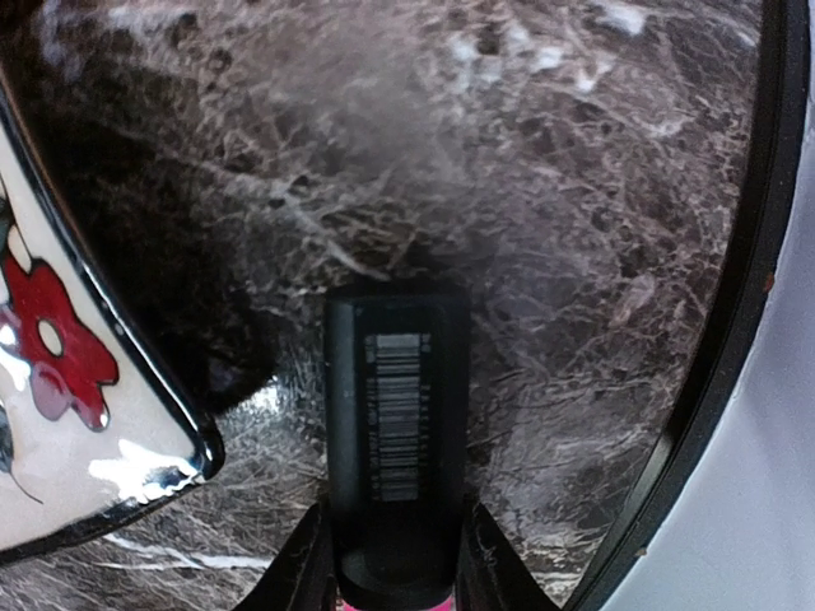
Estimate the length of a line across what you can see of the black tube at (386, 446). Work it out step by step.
Actual size: about 2.5 cm
Endpoints: (327, 446), (465, 446)
Size in pixels = 465 - 327 = 138 px
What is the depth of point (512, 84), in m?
0.067
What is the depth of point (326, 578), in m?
0.065
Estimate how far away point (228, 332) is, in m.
0.080
